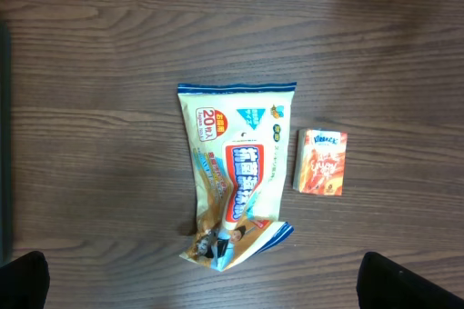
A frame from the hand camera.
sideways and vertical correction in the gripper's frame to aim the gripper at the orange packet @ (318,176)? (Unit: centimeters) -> 14.0 to the right, 9.0 down
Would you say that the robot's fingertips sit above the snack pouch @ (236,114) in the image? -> no
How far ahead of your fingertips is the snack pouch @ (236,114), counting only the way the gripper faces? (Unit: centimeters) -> 24.8
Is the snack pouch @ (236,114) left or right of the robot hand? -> right
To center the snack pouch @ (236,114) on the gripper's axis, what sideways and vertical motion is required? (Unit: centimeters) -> 4.3 to the right, 2.2 down
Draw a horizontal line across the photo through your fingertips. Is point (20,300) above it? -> no
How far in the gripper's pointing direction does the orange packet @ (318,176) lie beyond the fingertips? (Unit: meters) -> 0.229
